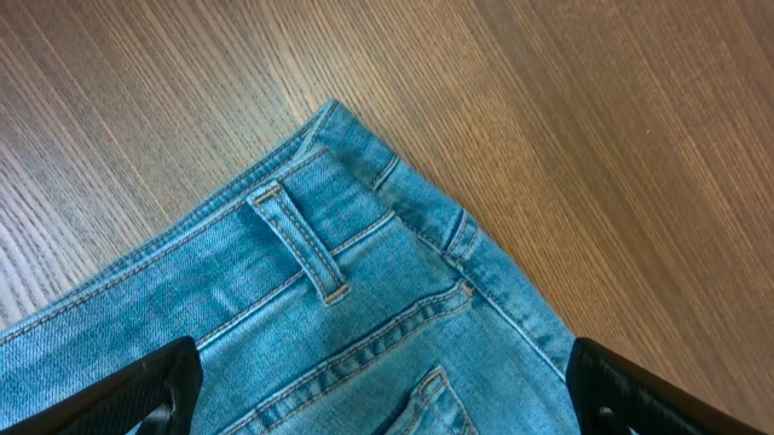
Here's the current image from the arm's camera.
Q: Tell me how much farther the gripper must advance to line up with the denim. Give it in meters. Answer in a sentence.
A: Looking down the gripper's axis, the fingertips are behind the denim by 0.070 metres.
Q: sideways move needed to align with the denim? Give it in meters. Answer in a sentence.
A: Lining my fingers up with the denim takes a sideways move of 0.006 metres left.
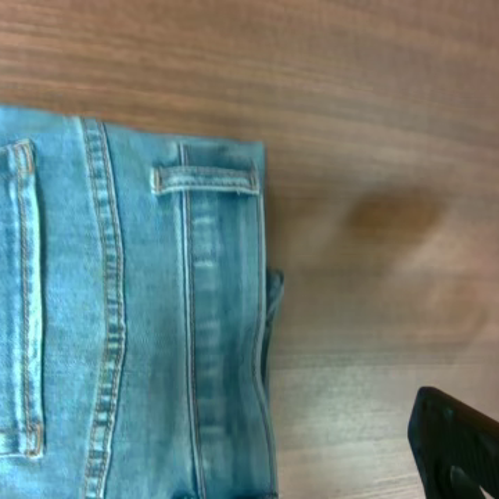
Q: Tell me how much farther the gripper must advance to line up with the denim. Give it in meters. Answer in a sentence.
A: Looking down the gripper's axis, the fingertips are behind the denim by 0.136 metres.
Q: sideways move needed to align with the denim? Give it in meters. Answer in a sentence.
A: Lining my fingers up with the denim takes a sideways move of 0.096 metres left.
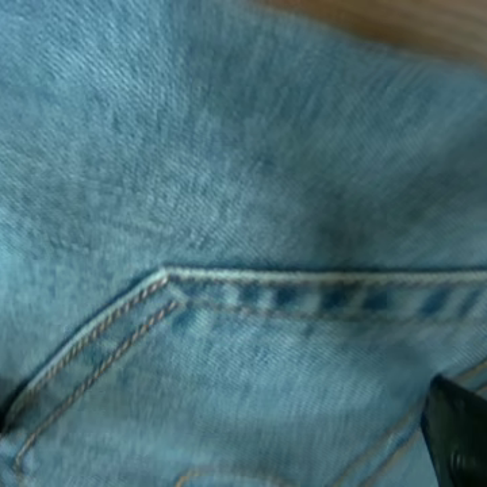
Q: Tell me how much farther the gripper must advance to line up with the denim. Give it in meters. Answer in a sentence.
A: Looking down the gripper's axis, the fingertips are behind the denim by 0.014 metres.
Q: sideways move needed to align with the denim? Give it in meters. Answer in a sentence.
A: Lining my fingers up with the denim takes a sideways move of 0.030 metres left.
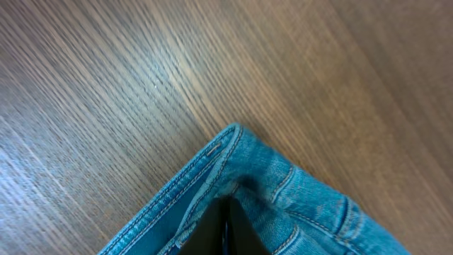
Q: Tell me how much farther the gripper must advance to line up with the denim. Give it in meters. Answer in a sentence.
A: Looking down the gripper's axis, the fingertips are behind the denim by 0.021 metres.
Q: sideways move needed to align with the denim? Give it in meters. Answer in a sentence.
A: Lining my fingers up with the denim takes a sideways move of 0.047 metres right.
